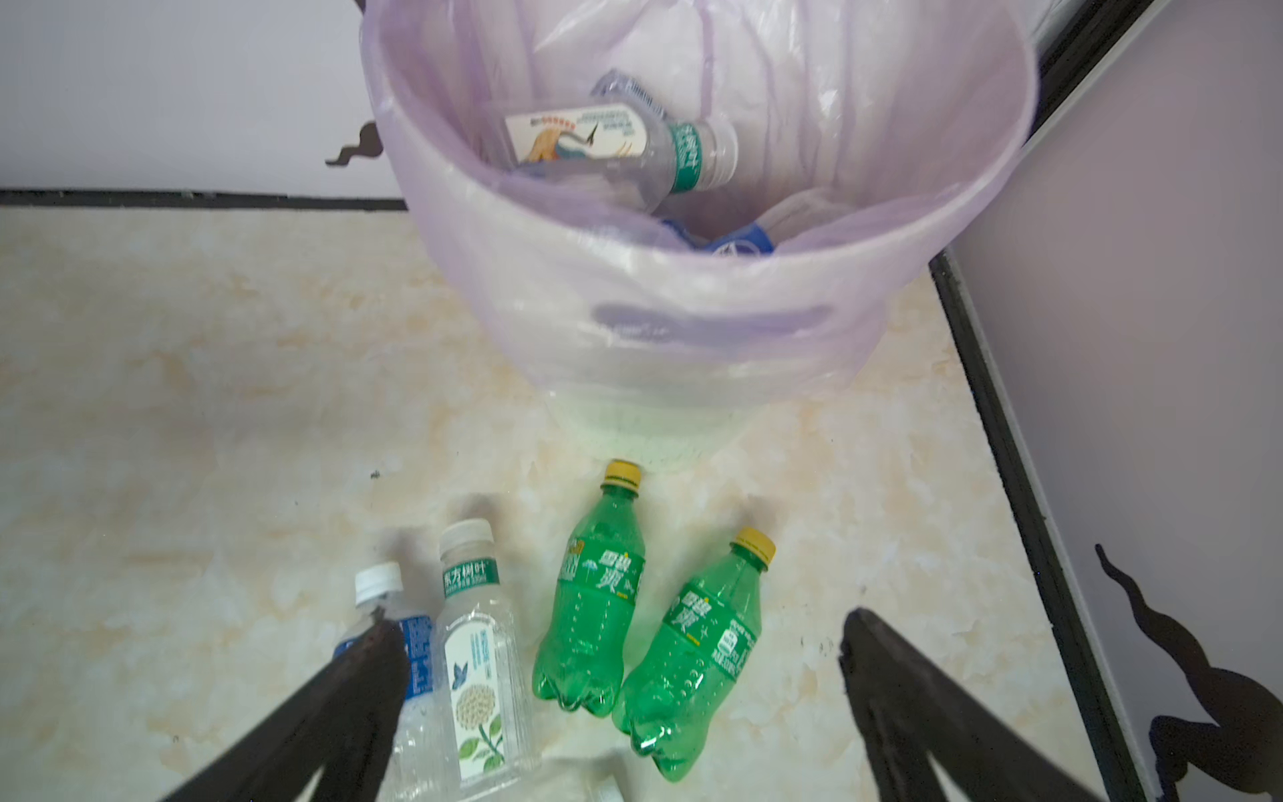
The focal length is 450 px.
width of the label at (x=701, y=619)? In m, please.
roughly 0.033 m
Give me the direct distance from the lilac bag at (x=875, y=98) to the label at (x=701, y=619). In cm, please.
roughly 32.1 cm
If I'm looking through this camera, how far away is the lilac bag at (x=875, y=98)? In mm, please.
roughly 257 mm
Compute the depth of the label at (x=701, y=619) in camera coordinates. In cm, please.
roughly 30.7 cm
